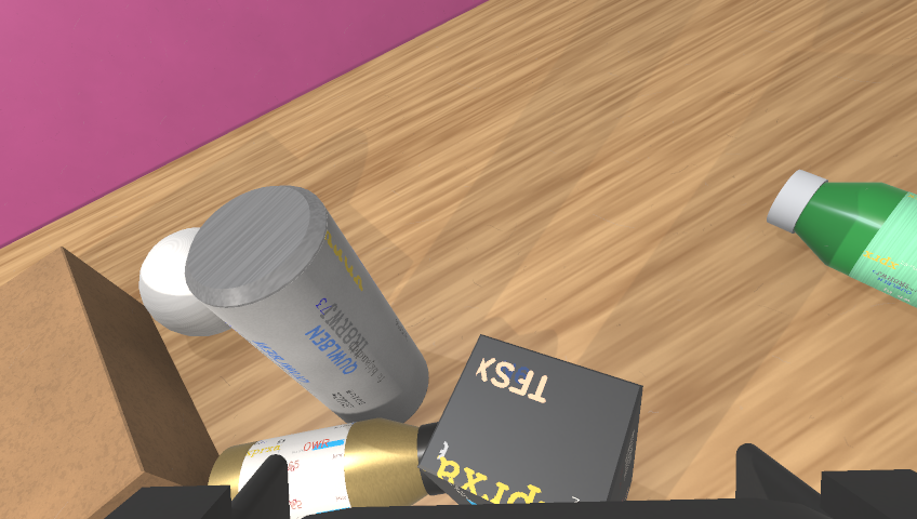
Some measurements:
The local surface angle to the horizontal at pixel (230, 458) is 27°.
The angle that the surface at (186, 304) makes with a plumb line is 27°.
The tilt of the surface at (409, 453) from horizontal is 23°.
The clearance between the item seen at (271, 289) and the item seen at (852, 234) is 19.2 cm.
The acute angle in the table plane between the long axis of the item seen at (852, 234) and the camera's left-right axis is 47°.
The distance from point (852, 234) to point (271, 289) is 24.6 cm.
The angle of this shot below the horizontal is 51°.
